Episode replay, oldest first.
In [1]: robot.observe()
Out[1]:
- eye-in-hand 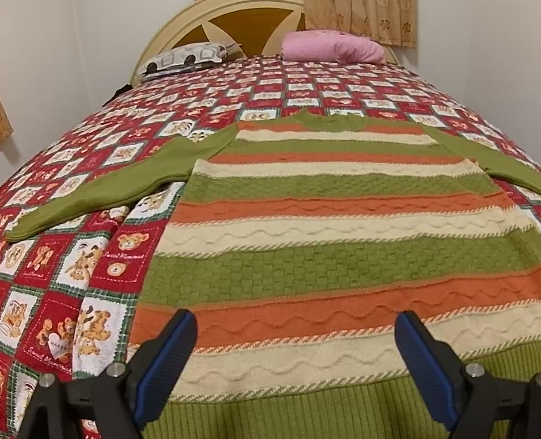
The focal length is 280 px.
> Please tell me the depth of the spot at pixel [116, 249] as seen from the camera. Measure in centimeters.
25.7 cm
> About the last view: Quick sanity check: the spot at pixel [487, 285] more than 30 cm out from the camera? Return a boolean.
false
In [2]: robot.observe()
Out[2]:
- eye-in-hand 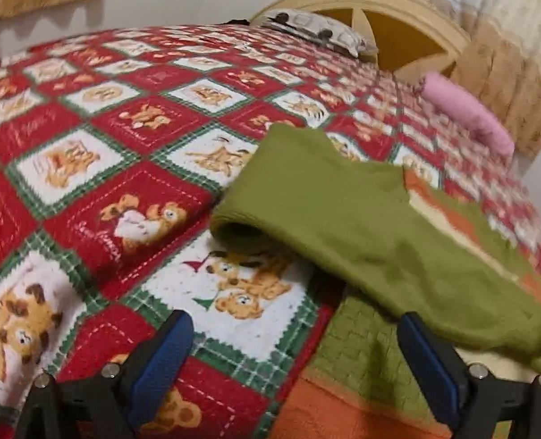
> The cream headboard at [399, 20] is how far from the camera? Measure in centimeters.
112.1 cm
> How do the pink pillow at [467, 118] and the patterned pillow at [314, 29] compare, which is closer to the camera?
the pink pillow
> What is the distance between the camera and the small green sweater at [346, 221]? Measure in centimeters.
14.5 cm
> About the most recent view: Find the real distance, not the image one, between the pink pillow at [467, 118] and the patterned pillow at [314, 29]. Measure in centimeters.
81.7 cm
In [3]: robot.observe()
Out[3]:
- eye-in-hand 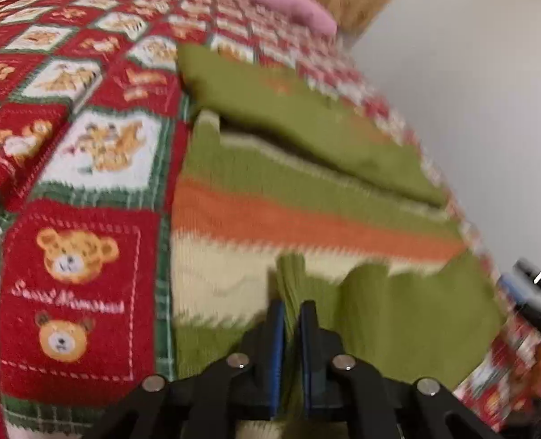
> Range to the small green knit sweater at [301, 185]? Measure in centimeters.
19.8 cm
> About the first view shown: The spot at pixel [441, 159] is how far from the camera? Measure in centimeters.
34.2 cm
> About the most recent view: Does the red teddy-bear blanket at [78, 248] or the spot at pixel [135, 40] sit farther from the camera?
the spot at pixel [135, 40]
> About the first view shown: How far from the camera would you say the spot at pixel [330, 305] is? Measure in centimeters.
18.2 cm
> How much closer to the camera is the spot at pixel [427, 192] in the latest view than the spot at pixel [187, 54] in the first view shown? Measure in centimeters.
97.8 cm
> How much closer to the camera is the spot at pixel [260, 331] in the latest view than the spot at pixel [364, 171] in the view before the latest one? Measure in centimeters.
14.7 cm
